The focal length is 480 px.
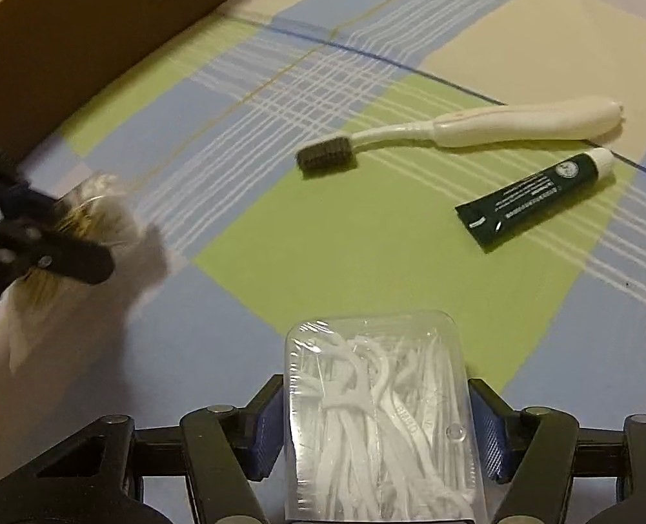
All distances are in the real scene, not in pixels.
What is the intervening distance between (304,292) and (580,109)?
0.17m

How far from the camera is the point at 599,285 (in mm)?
177

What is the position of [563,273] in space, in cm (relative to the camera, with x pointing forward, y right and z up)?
(18.3, 10.0, -0.5)

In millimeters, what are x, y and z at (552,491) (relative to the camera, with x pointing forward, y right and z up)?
(59, 33, -34)

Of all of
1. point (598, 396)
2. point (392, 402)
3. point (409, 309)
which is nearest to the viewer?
point (392, 402)

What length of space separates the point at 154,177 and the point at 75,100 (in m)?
0.15

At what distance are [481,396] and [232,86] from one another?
0.27 meters

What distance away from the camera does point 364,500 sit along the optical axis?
10.1cm

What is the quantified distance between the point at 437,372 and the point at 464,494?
0.03m

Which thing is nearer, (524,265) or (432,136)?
(524,265)

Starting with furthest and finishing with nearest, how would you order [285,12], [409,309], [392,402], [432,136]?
[285,12] → [432,136] → [409,309] → [392,402]

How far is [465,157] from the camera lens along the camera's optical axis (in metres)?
0.23

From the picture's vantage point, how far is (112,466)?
6.9cm

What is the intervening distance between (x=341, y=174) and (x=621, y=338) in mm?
151

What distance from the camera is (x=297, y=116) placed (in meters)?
0.27

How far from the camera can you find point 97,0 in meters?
0.30

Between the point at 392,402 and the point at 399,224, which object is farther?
the point at 399,224

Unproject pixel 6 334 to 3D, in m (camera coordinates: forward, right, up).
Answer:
(0.227, -0.180, -0.039)

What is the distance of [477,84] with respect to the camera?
0.852 ft

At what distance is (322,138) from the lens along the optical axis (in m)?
0.26

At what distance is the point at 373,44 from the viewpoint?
0.30 m

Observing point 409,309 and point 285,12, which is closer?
point 409,309

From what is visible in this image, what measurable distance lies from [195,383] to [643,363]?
179mm
